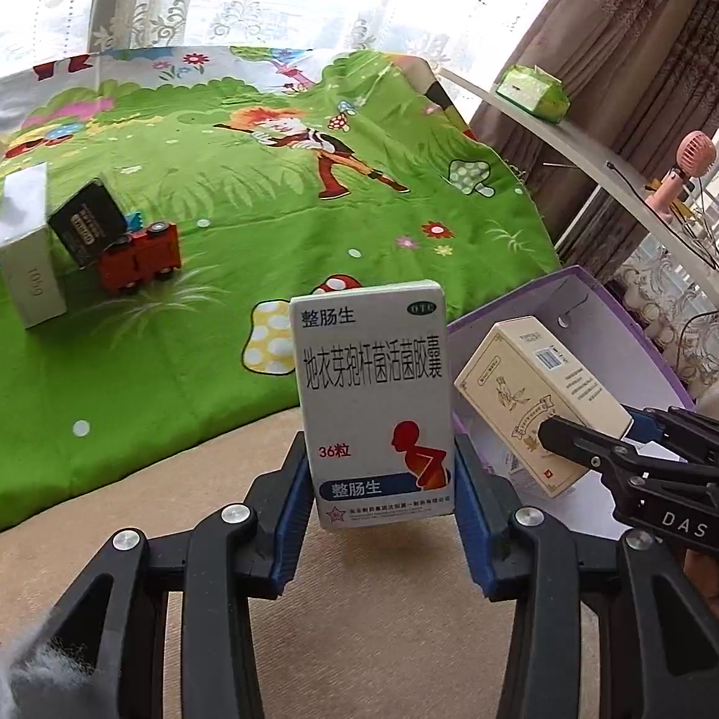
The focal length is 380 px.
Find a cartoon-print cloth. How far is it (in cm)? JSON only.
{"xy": [299, 171], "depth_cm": 34.7}
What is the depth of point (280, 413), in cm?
19.6
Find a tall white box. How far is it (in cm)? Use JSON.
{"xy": [375, 384], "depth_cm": 9.9}
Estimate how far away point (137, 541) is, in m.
0.06
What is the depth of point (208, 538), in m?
0.07
